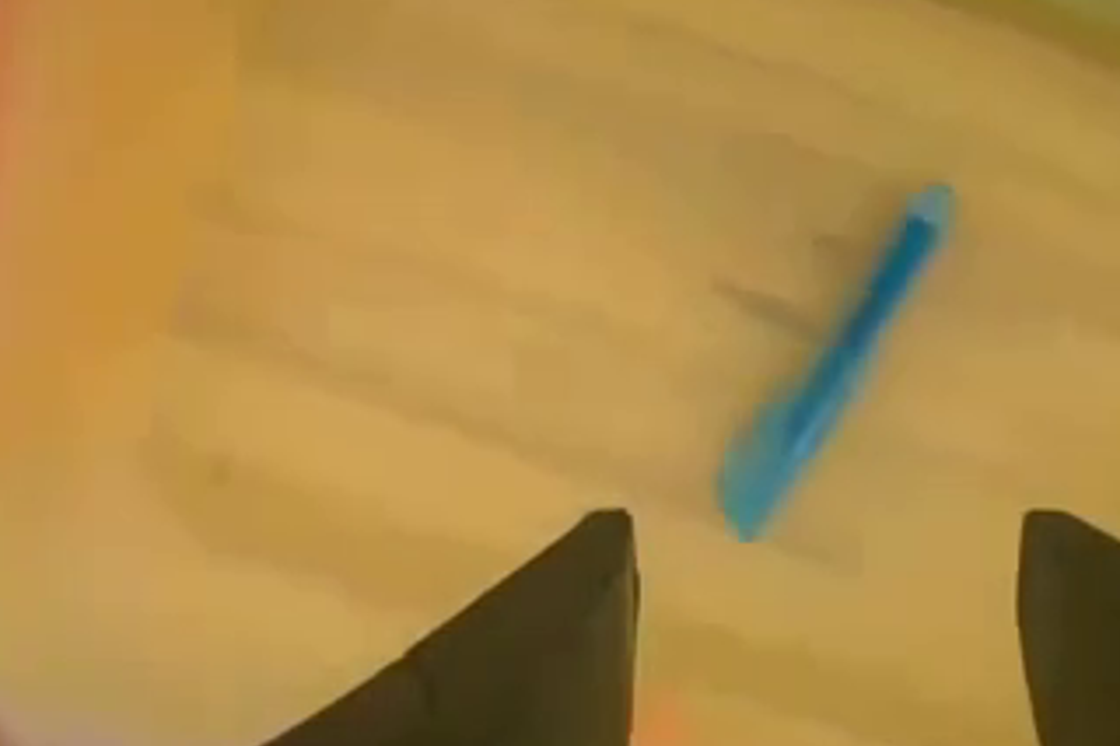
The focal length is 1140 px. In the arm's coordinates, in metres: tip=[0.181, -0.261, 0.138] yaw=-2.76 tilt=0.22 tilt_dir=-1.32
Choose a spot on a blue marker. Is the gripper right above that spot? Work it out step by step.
Blue marker: pixel (834, 408)
Spot straight below the gripper: (754, 355)
Gap right in the image ≈ 0.018 m
Gap up in the image ≈ -0.012 m
Image right, in the arm's axes = (cos(yaw), sin(yaw)) = (cos(-2.76), sin(-2.76)) = (-0.928, -0.372)
Image up, in the arm's axes = (-sin(yaw), cos(yaw)) = (0.372, -0.928)
Move = gap right × image right + gap up × image up = 0.018 × (-0.928, -0.372) + (-0.012) × (0.372, -0.928) = (-0.021, 0.004) m
Target = tip + move = (0.181, -0.261) + (-0.021, 0.004) = (0.160, -0.257) m
Length of the move = √((-0.021)² + 0.004²) = 0.021 m
Lined up (within 0.02 m)? 0.021 ≥ 0.02, so no
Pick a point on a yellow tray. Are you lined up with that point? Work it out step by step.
Yellow tray: pixel (320, 432)
Spot straight below the gripper: (754, 355)
Gap right in the image ≈ -0.099 m
Gap up in the image ≈ -0.018 m
Image right, in the arm's axes = (cos(yaw), sin(yaw)) = (cos(-2.76), sin(-2.76)) = (-0.928, -0.372)
Image up, in the arm's axes = (-sin(yaw), cos(yaw)) = (0.372, -0.928)
Move = gap right × image right + gap up × image up = -0.099 × (-0.928, -0.372) + (-0.018) × (0.372, -0.928) = (0.085, 0.054) m
Target = tip + move = (0.181, -0.261) + (0.085, 0.054) = (0.266, -0.207) m
Length of the move = √(0.085² + 0.054²) = 0.101 m
Lined up (within 0.02 m)? 0.101 ≥ 0.02, so no
